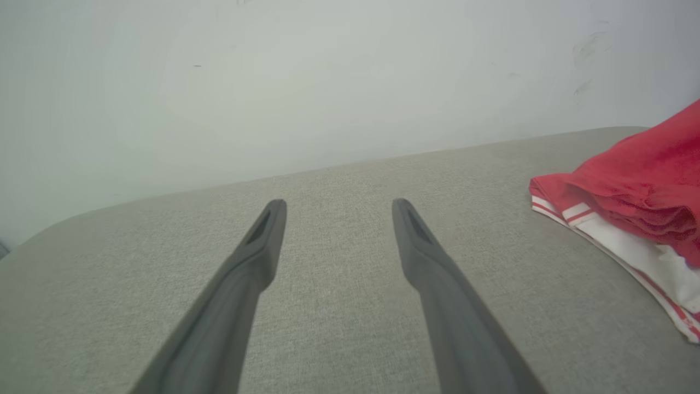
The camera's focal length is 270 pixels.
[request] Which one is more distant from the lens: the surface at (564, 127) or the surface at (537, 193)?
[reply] surface at (564, 127)
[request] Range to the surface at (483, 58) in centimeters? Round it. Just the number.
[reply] 56
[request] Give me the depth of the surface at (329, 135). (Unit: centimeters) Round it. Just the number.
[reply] 59
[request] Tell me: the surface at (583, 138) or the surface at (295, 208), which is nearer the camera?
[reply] surface at (295, 208)
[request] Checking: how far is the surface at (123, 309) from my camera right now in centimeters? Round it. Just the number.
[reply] 22
